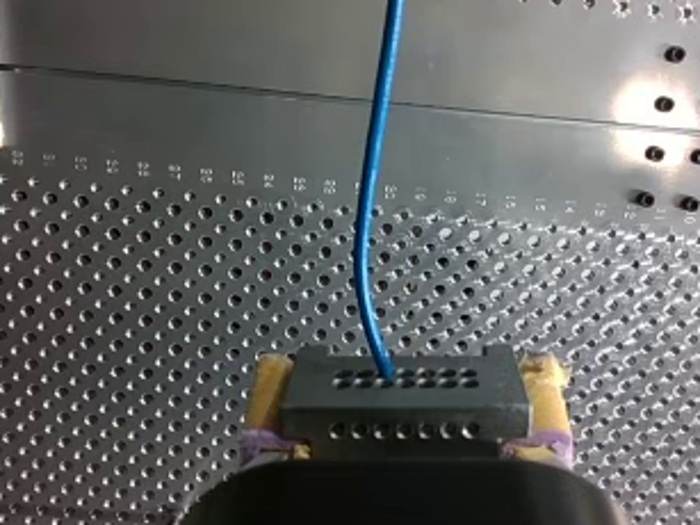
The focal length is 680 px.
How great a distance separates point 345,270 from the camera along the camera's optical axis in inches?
17.26

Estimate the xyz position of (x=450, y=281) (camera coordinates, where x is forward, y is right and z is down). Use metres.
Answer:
(0.434, 0.064, 0.012)

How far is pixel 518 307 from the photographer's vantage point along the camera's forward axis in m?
0.435

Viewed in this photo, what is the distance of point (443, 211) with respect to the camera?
0.422 m

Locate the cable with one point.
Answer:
(363, 249)

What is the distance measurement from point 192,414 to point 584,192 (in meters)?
0.294

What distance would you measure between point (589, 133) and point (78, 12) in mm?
303

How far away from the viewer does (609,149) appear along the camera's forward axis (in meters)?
0.406

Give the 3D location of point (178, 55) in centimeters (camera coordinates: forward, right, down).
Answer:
(40.8, -9.8, -11.9)

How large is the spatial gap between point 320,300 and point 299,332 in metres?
0.026

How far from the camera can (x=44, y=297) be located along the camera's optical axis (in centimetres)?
45.4

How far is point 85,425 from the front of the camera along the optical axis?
1.552ft

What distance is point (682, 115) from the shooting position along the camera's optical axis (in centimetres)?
39.8

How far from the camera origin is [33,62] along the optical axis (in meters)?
0.415

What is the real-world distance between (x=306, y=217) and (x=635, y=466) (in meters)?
0.283
